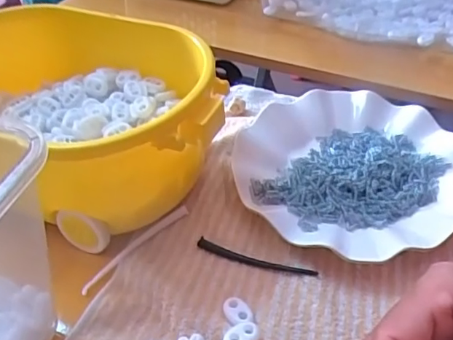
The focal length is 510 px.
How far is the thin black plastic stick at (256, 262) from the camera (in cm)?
35.4
